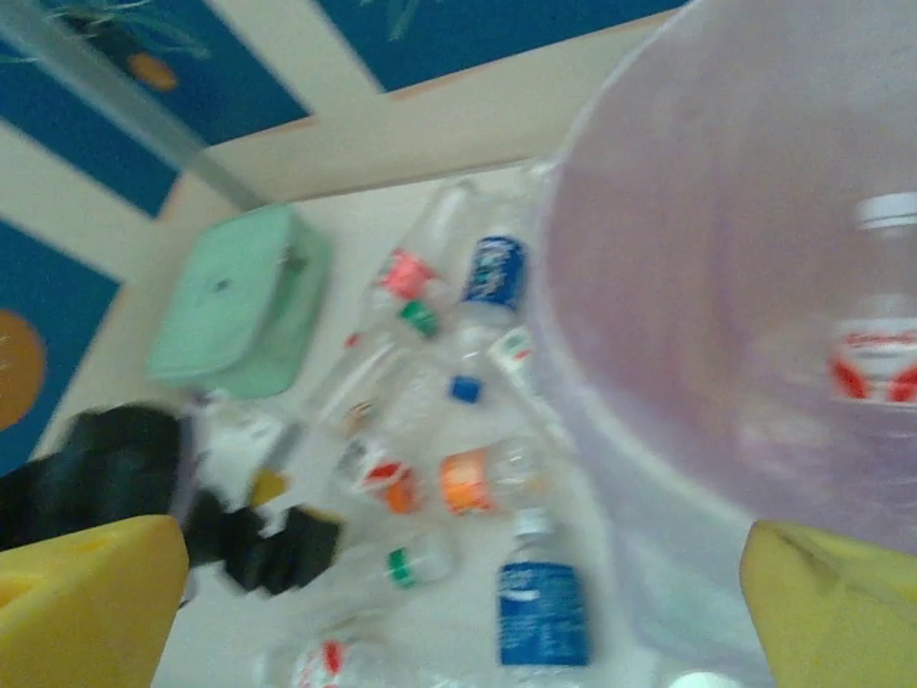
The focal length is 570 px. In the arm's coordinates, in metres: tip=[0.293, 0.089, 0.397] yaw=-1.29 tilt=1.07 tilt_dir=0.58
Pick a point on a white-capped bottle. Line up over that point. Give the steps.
White-capped bottle: at (542, 602)
Where the gripper would land: (726, 639)
Offset right in the picture ~ -0.112 m
Offset up in the picture ~ 0.023 m
Picture right, in the arm's axes = (cos(yaw), sin(yaw)) = (cos(-1.29), sin(-1.29)) = (0.277, -0.961)
Picture up, in the arm's axes = (-sin(yaw), cos(yaw)) = (0.961, 0.277)
Move = offset right * picture right + offset up * picture up = -0.112 * (0.277, -0.961) + 0.023 * (0.961, 0.277) = (-0.009, 0.114) m
New position = tip + move = (0.293, 0.089) + (-0.009, 0.114) = (0.284, 0.203) m
Distance to move = sqrt((-0.009)**2 + 0.114**2) = 0.114 m
Lined up before moving (within 0.02 m)? 0.114 >= 0.02, so no
